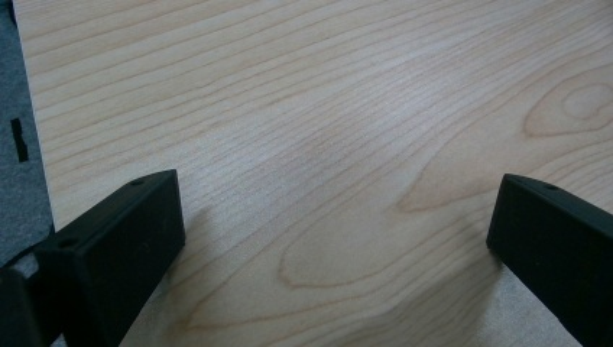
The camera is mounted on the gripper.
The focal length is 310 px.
1. Distance of pixel (65, 165) from the lens (meters)?
The depth is 0.108m.
2. From where this photo was taken, how far away is pixel (239, 294) (meters)?
About 0.091m.
3. Find how much deeper pixel (272, 51) is than pixel (310, 288) in this image. In meters, please.
Around 0.038m deeper.
